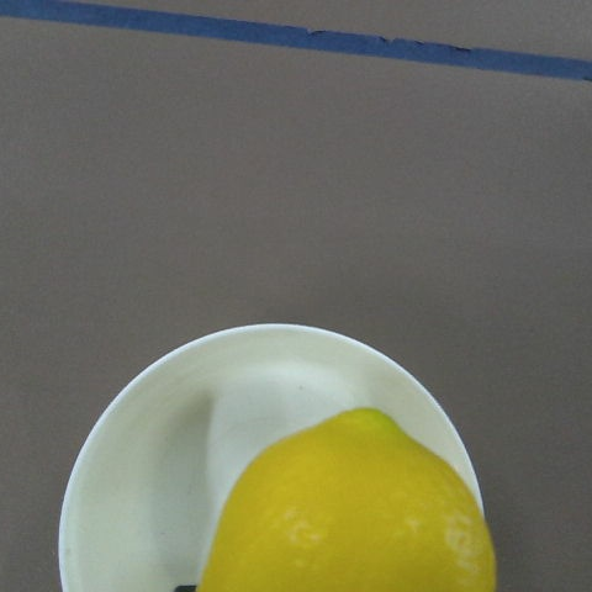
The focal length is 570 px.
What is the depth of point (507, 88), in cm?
23.9
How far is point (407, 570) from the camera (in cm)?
15.3
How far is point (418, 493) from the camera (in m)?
0.17
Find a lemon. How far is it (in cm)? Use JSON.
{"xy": [348, 506], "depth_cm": 16.0}
